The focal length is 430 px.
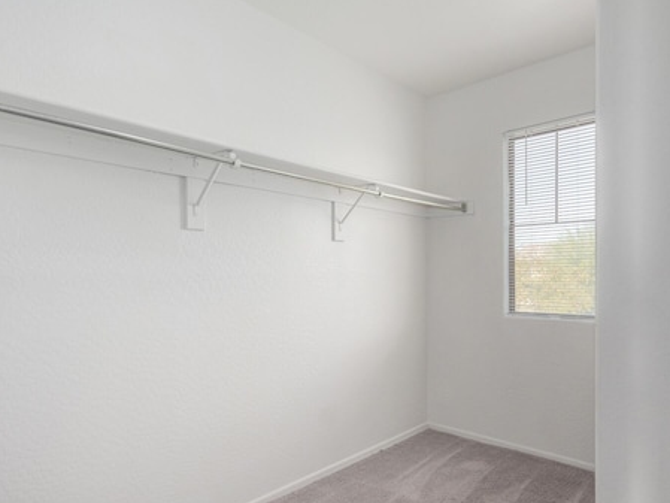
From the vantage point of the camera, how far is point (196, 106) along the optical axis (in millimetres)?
2065

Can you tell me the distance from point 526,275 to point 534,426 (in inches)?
39.5

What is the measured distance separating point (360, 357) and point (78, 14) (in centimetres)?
225

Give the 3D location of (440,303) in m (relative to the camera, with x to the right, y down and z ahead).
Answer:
(0.82, 0.41, 3.30)

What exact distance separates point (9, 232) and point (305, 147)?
1493 millimetres

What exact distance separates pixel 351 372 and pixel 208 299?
1.14 m

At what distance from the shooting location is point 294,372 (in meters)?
2.40

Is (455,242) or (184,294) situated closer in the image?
(184,294)

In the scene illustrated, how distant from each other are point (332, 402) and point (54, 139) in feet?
6.35

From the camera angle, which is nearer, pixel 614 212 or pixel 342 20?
pixel 614 212

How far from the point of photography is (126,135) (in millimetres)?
1636

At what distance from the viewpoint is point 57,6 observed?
167 cm

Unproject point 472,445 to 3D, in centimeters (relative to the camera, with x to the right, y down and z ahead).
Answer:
(97, 137, 297)

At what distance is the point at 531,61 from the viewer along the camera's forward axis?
9.47 feet

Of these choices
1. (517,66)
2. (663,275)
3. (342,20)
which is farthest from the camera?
(517,66)

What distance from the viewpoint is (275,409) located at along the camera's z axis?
7.52 ft

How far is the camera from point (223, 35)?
7.18 ft

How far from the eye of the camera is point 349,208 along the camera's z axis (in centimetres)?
274

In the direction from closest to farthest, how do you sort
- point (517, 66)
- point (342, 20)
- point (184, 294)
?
point (184, 294) < point (342, 20) < point (517, 66)

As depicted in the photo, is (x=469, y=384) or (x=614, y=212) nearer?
(x=614, y=212)

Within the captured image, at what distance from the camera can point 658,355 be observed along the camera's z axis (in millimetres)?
1116

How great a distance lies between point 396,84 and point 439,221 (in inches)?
41.4

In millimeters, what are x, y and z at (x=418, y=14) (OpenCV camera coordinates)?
(445, -1249, 2371)
